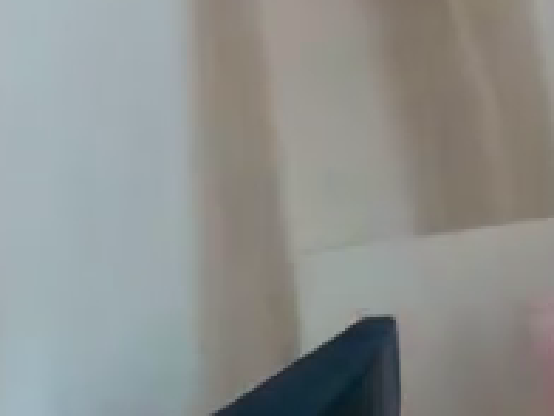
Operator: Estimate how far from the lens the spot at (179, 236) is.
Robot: 144 millimeters
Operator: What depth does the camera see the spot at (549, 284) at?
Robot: 135 millimeters
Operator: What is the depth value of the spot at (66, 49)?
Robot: 152 millimeters
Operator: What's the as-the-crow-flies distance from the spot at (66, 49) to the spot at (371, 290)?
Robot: 60 millimeters
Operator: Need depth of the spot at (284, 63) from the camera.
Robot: 148 millimeters
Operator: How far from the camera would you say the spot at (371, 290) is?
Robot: 139 millimeters
